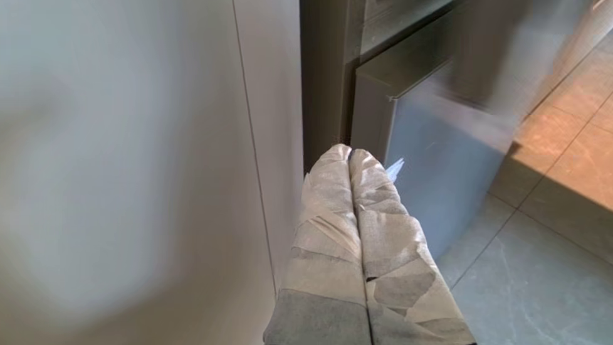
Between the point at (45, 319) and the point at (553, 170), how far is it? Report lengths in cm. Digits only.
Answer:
152
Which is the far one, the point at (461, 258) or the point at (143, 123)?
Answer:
point at (461, 258)
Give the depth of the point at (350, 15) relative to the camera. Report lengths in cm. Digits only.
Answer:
37
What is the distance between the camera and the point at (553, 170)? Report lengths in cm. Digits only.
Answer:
140
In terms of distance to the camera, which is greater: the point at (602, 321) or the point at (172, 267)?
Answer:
point at (602, 321)
